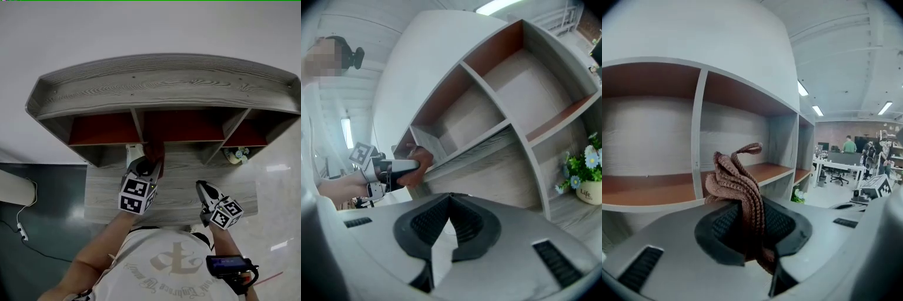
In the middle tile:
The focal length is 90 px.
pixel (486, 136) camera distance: 7.8 in
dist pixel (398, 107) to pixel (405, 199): 43.4 in
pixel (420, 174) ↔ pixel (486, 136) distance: 7.9 in
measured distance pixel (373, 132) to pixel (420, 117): 74.0 in
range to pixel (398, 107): 26.2 in
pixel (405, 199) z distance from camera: 39.4 in
